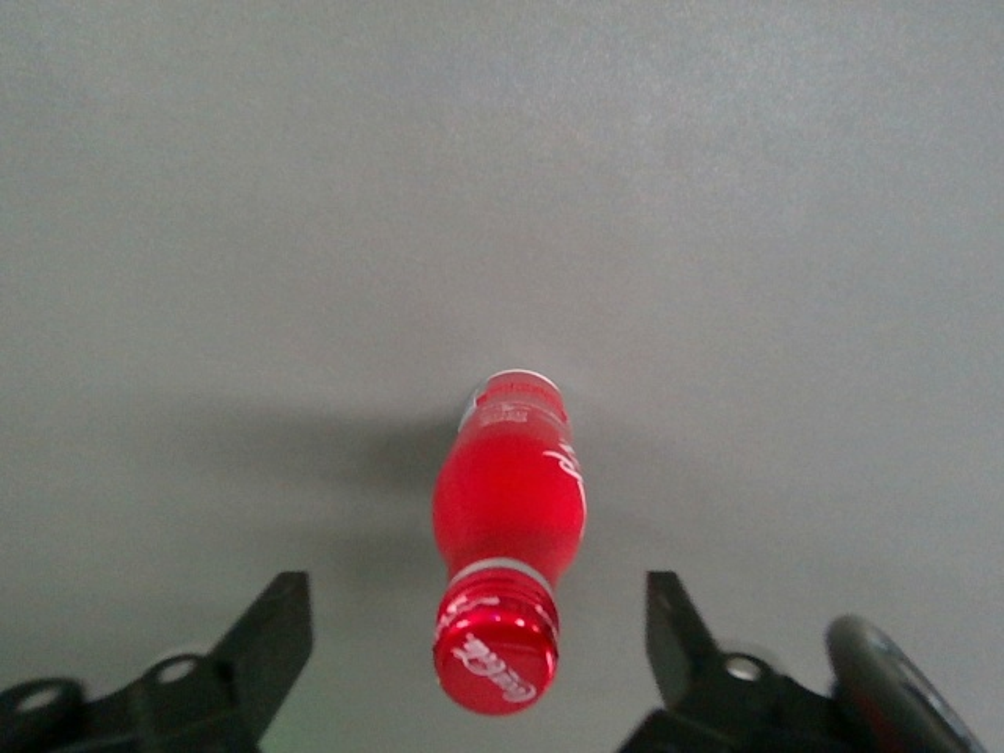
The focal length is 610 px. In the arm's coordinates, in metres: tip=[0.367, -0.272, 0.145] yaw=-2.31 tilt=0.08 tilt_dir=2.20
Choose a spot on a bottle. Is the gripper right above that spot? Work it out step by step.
Bottle: pixel (510, 493)
Going straight down, the gripper lands at: (471, 585)
Gap right in the image ≈ 0.010 m
Gap up in the image ≈ 0.010 m
Image right, in the arm's axes = (cos(yaw), sin(yaw)) = (cos(-2.31), sin(-2.31)) = (-0.674, -0.739)
Image up, in the arm's axes = (-sin(yaw), cos(yaw)) = (0.739, -0.674)
Move = gap right * image right + gap up * image up = 0.010 * (-0.674, -0.739) + 0.010 * (0.739, -0.674) = (0.001, -0.014) m
Goal = tip + move = (0.367, -0.272) + (0.001, -0.014) = (0.368, -0.286) m
Length of the move = sqrt(0.001^2 + (-0.014)^2) = 0.014 m
Lined up (within 0.02 m)? 0.014 < 0.02, so yes
